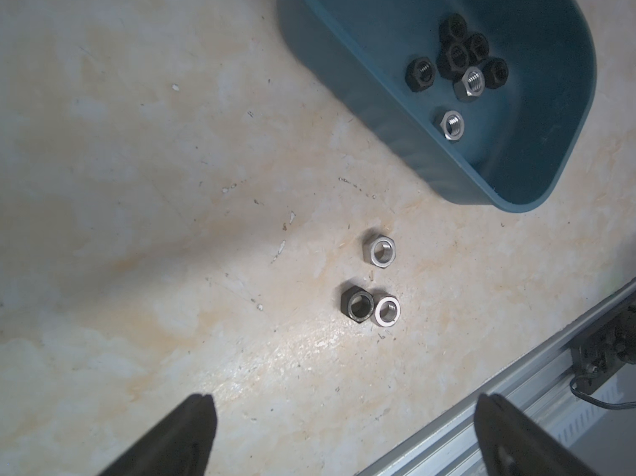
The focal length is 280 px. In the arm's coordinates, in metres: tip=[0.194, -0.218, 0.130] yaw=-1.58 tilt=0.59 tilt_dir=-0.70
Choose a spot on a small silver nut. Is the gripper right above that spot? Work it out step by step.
Small silver nut: at (379, 248)
Going straight down, the gripper lands at: (272, 312)
Error right in the image ~ 0.088 m
Error up in the image ~ 0.042 m
Image right, in the arm's axes = (cos(yaw), sin(yaw)) = (cos(-1.58), sin(-1.58)) = (-0.009, -1.000)
Image up, in the arm's axes = (-sin(yaw), cos(yaw)) = (1.000, -0.009)
Move = error right * image right + error up * image up = 0.088 * (-0.009, -1.000) + 0.042 * (1.000, -0.009) = (0.041, -0.088) m
Target = tip + move = (0.194, -0.218) + (0.041, -0.088) = (0.235, -0.306) m
Distance to move = sqrt(0.041**2 + (-0.088)**2) = 0.097 m
Lined up (within 0.02 m)? 0.097 >= 0.02, so no
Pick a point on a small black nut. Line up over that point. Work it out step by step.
Small black nut: at (421, 71)
Going straight down, the gripper lands at: (272, 312)
Error right in the image ~ 0.121 m
Error up in the image ~ 0.179 m
Image right, in the arm's axes = (cos(yaw), sin(yaw)) = (cos(-1.58), sin(-1.58)) = (-0.009, -1.000)
Image up, in the arm's axes = (-sin(yaw), cos(yaw)) = (1.000, -0.009)
Move = error right * image right + error up * image up = 0.121 * (-0.009, -1.000) + 0.179 * (1.000, -0.009) = (0.178, -0.123) m
Target = tip + move = (0.194, -0.218) + (0.178, -0.123) = (0.372, -0.341) m
Distance to move = sqrt(0.178**2 + (-0.123)**2) = 0.216 m
Already lined up (within 0.02 m)? 0.216 >= 0.02, so no
